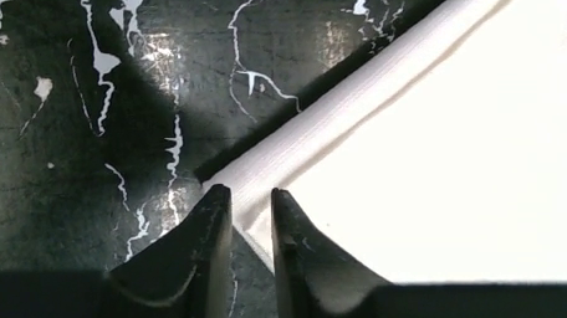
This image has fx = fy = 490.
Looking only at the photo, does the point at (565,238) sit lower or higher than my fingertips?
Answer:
Lower
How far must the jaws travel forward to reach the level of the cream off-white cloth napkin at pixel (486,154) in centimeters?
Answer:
Around 5.8 cm
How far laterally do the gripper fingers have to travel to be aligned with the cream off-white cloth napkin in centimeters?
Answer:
10.7 cm right
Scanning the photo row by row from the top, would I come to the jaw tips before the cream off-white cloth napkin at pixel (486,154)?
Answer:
No
